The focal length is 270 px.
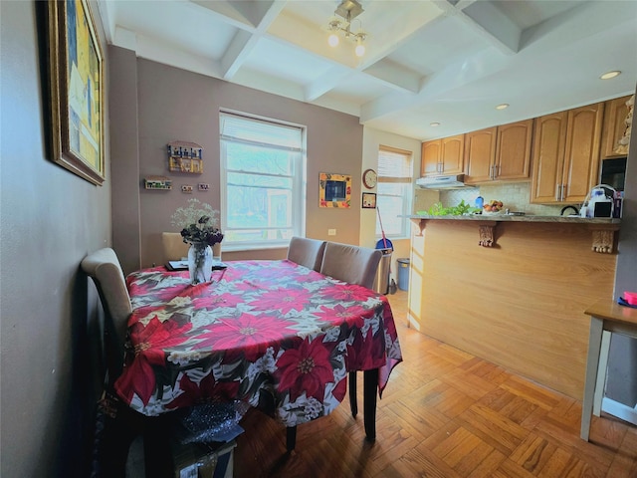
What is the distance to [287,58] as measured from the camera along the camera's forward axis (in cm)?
270

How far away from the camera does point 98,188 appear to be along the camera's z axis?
5.53 ft

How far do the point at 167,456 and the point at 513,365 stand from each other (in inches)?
91.5

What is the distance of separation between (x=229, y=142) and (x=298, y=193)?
3.37ft

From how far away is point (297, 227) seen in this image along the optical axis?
361 cm

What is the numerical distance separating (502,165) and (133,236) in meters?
4.46

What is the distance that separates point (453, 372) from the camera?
2.04 metres

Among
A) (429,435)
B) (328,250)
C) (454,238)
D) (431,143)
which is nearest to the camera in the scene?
(429,435)

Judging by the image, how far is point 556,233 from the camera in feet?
5.99

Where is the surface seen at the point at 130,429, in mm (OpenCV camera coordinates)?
(-872, 886, 1253)

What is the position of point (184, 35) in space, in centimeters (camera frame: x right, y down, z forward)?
(-119, -181, 240)

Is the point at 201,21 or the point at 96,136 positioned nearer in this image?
the point at 96,136

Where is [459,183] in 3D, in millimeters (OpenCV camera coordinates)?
(2103, -825, 4027)

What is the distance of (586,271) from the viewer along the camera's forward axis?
1.72 m

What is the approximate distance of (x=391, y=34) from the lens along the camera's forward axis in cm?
223

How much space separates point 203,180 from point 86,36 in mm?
1653

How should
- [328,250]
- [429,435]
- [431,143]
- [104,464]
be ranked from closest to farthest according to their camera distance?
[104,464] < [429,435] < [328,250] < [431,143]

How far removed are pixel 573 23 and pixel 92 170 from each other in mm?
3238

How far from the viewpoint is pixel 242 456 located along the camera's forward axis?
51.2 inches

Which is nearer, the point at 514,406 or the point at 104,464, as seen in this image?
the point at 104,464

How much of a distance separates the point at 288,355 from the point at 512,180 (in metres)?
3.97

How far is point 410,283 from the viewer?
2889 mm

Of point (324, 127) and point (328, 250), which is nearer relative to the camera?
point (328, 250)
